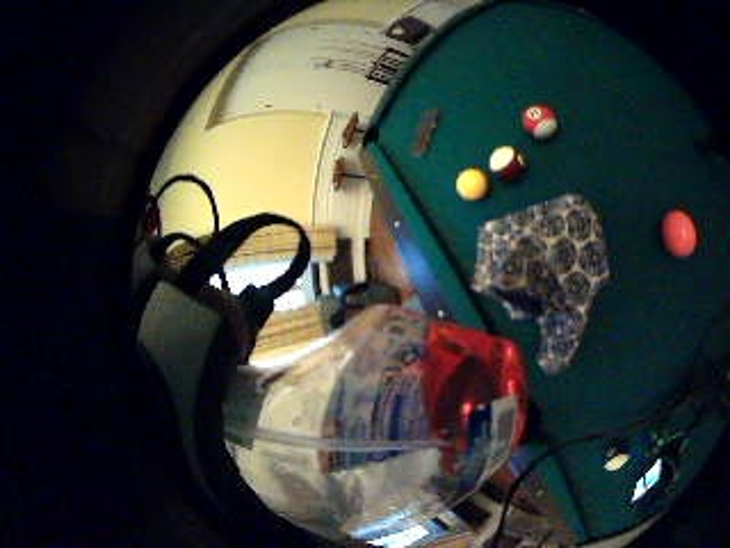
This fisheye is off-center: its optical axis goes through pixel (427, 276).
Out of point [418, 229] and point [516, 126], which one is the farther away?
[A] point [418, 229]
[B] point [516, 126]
A
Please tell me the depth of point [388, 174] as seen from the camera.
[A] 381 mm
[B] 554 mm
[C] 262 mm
B
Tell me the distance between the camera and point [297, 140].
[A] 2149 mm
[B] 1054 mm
A
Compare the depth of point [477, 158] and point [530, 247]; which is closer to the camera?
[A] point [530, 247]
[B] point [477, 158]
A
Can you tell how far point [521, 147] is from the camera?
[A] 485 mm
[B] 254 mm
B
